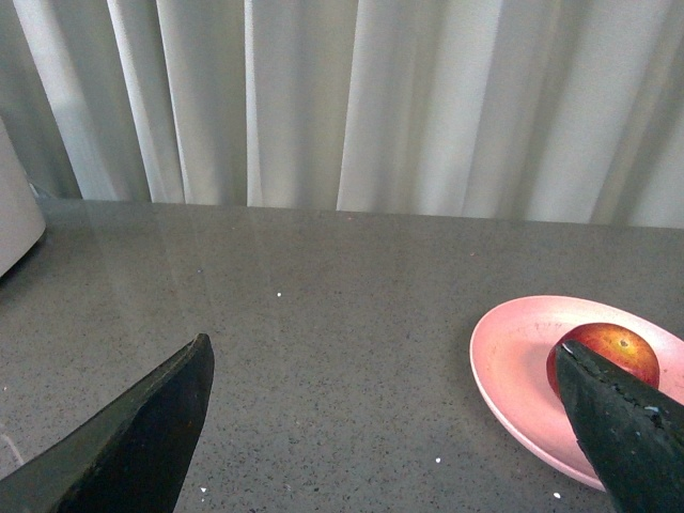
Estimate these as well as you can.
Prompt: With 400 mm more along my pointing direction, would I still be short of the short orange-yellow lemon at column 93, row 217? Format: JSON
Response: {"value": null}

